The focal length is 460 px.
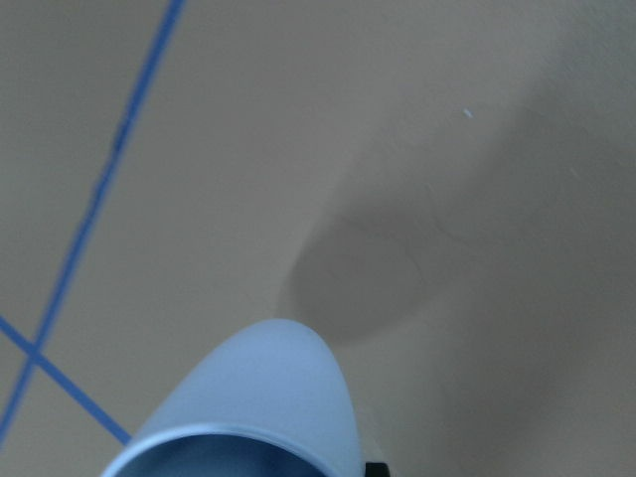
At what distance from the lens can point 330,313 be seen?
25.8 centimetres

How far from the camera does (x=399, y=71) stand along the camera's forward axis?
0.767 feet

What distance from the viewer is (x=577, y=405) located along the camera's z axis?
22.2 centimetres

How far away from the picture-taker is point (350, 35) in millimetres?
240

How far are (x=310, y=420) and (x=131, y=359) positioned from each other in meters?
0.22

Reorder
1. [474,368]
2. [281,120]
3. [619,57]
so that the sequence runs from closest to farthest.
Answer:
1. [619,57]
2. [474,368]
3. [281,120]

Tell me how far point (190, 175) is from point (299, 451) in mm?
204

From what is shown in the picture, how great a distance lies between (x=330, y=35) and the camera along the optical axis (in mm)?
243

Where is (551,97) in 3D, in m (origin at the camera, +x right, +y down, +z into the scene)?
(0.109, -0.065, 0.214)

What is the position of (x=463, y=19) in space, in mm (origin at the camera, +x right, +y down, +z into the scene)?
(70, -105, 222)

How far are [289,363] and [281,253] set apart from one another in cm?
12.0

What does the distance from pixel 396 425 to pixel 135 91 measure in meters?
0.25

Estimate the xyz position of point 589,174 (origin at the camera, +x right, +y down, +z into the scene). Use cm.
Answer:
(12.6, -2.9, 21.2)

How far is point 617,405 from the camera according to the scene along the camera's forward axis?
216mm

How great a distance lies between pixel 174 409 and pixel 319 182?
0.16 metres

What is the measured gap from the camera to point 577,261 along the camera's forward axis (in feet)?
0.71

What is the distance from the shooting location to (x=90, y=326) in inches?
12.37

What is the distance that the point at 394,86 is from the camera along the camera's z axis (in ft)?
0.77

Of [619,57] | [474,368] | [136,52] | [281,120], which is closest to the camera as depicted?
[619,57]

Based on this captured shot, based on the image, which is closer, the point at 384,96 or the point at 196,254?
the point at 384,96

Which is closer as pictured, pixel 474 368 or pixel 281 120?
pixel 474 368

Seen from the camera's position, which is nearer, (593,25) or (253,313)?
(593,25)

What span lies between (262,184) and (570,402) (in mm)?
195
